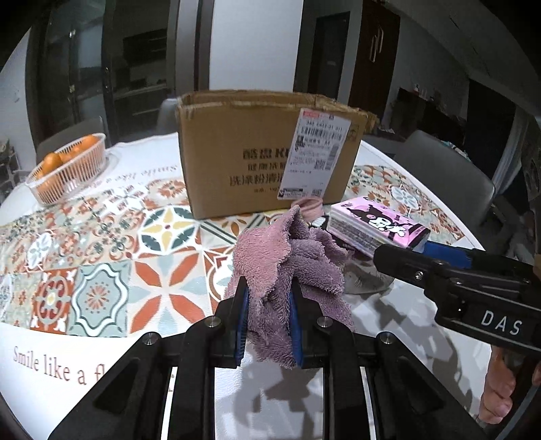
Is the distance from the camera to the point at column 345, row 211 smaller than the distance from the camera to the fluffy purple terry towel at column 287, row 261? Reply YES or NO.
NO.
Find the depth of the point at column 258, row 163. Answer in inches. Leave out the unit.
9.2
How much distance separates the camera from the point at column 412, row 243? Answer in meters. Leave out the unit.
0.111
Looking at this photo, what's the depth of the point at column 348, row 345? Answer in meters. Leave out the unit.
0.063
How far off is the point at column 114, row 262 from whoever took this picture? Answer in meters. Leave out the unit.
0.205
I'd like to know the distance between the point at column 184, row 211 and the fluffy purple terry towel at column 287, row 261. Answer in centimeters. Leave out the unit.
22.0
